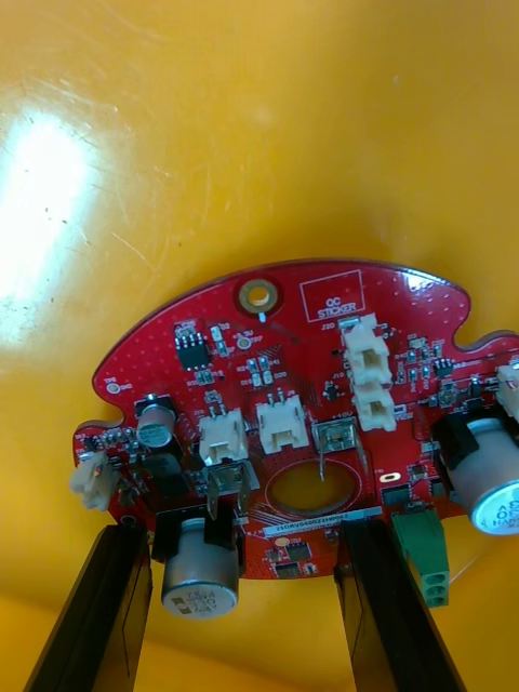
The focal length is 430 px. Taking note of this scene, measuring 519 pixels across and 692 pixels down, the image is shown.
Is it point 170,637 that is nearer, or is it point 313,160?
point 313,160

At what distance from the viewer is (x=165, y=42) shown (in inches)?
2.56

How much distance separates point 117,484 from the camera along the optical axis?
85 millimetres

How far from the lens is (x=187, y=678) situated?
0.120 metres

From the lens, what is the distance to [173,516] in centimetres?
9.0

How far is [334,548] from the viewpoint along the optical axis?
10.4 centimetres

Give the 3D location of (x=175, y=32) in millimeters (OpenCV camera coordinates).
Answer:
(-11, -47, 65)

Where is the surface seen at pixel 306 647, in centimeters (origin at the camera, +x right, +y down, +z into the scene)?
(1.7, 9.3, 12.6)

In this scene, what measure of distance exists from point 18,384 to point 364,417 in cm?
6.9

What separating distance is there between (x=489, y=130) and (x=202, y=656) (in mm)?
152

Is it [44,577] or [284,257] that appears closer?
[284,257]

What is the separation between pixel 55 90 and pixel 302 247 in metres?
0.048

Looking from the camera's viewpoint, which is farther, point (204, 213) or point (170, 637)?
point (170, 637)

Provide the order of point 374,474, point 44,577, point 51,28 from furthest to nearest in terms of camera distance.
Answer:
point 44,577
point 374,474
point 51,28

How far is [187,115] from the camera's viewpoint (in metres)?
0.069

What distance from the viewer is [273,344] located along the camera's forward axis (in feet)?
0.224

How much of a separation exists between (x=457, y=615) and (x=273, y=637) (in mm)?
52

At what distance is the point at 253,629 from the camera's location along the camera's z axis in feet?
0.400

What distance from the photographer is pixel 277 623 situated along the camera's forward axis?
12.1 centimetres

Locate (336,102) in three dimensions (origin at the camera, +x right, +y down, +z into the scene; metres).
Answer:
(0.014, -0.038, 0.069)

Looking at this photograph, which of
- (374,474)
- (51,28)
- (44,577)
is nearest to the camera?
(51,28)

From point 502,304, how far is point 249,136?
5.9 cm
